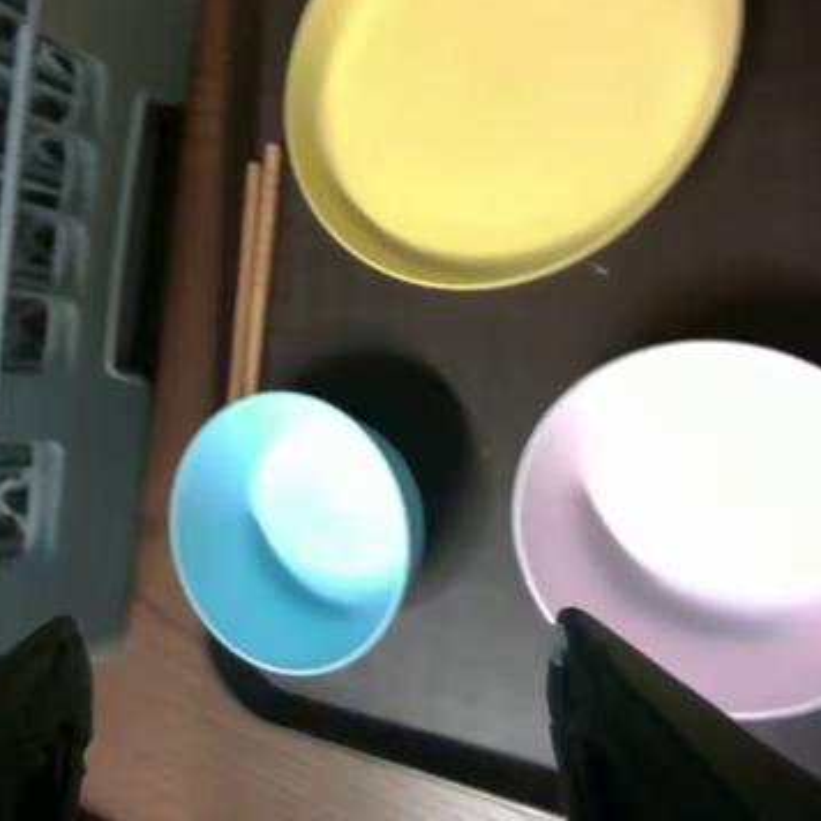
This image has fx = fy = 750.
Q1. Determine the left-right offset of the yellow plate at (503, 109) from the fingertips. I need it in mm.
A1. 82 millimeters to the right

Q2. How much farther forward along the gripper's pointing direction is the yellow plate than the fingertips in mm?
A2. 267 millimeters

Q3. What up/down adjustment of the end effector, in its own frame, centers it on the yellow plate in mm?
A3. 53 millimeters up

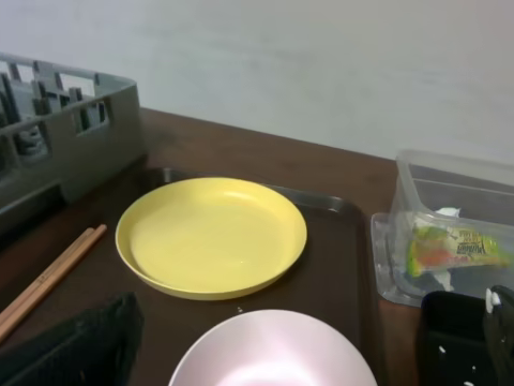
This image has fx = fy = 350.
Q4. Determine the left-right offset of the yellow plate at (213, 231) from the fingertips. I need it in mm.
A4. 101 millimeters to the left

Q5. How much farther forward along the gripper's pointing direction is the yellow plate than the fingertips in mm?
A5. 248 millimeters

